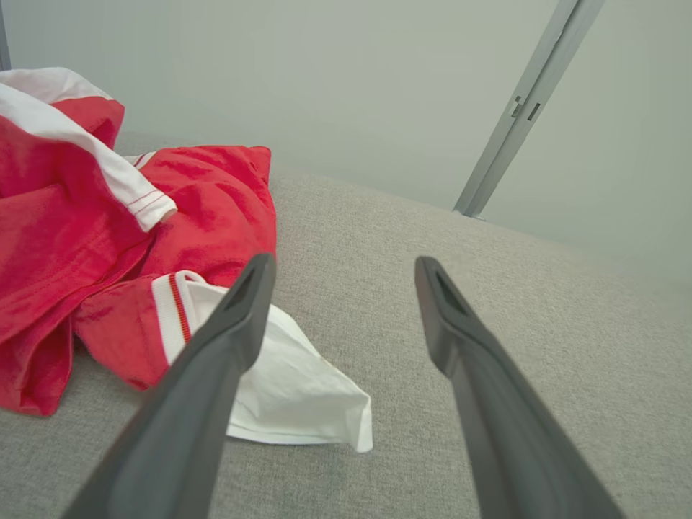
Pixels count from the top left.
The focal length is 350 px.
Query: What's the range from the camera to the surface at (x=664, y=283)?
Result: 0.478 m
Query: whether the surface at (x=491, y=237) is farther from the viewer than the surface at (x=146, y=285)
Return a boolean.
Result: true
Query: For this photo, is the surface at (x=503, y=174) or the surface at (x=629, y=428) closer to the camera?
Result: the surface at (x=629, y=428)
